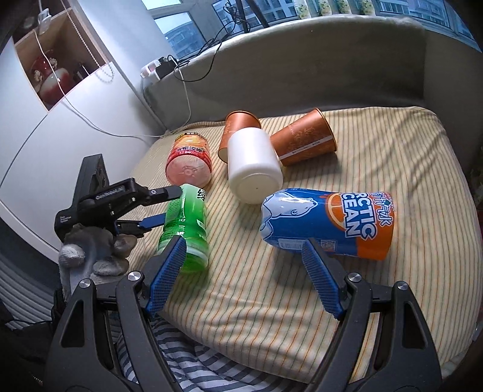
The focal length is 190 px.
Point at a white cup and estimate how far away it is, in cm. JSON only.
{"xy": [255, 176], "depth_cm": 21.5}
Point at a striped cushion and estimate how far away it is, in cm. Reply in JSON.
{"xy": [255, 308], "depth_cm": 16.9}
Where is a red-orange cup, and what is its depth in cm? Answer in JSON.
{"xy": [307, 138], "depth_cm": 23.1}
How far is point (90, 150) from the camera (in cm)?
44.3
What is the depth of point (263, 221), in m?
0.17
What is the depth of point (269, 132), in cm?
35.9
